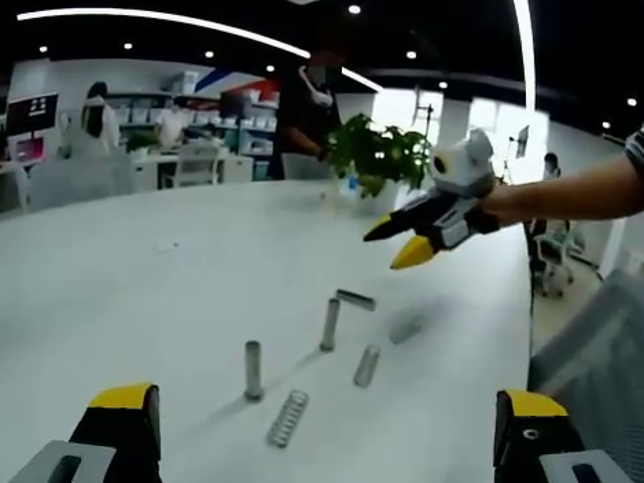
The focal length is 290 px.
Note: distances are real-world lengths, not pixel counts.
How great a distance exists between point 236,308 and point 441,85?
18.262 feet

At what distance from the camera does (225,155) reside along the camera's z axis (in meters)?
3.003

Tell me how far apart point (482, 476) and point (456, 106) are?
551.3 cm

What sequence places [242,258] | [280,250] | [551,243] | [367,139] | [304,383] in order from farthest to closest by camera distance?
[551,243]
[367,139]
[280,250]
[242,258]
[304,383]

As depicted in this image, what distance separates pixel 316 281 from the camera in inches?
17.16

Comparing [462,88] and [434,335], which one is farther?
[462,88]

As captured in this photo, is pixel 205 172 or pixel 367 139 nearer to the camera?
pixel 367 139

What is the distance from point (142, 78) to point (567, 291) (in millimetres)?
6839

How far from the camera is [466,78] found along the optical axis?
12.965 feet

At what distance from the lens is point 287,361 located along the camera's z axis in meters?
0.265

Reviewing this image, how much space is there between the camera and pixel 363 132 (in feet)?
2.953

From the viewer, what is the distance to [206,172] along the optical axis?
9.102 ft

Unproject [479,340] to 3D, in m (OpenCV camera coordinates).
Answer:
(0.204, 0.127, 0.320)

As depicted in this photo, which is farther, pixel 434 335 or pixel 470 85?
pixel 470 85

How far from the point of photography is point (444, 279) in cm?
50.3

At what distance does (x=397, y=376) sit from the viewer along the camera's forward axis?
10.15 inches

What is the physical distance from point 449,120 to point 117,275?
17.686 ft

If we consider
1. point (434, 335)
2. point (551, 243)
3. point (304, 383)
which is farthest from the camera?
point (551, 243)

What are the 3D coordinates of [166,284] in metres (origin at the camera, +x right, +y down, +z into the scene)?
(-0.220, 0.059, 0.367)

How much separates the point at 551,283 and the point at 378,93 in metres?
4.572

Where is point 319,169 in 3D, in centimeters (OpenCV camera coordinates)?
(-1.7, -39.7, 156.7)

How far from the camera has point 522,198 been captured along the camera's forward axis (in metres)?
0.310

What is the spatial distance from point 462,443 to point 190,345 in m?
0.273
